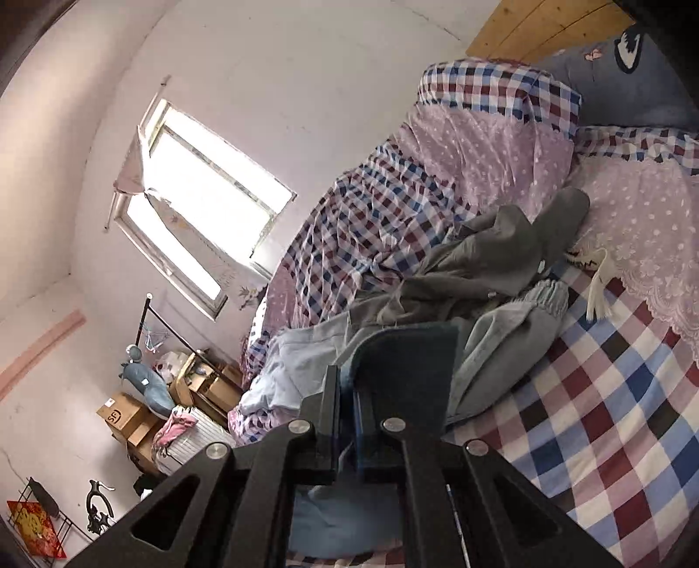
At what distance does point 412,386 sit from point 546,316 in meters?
0.18

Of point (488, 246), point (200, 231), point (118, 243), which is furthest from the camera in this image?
point (118, 243)

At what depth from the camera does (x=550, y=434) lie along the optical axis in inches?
6.06

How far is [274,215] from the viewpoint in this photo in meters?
1.34

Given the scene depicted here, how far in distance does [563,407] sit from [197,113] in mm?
1749

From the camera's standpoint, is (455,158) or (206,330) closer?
(455,158)

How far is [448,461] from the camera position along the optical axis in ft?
0.22

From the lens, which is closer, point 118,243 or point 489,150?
point 489,150

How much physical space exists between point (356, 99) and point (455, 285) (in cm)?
107.7

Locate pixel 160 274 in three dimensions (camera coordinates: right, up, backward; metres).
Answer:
(-1.247, 0.200, -1.504)

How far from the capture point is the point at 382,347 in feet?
0.38

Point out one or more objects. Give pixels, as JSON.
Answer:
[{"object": "checked bedsheet", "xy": [612, 437]}]

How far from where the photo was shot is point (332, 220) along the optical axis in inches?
32.39

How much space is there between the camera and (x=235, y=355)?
5.488 ft

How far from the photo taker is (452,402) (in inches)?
9.07

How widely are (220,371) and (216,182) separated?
1177 millimetres

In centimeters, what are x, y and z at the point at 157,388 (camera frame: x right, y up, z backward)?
(-122.3, -55.3, -138.5)

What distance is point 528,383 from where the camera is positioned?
0.690 feet
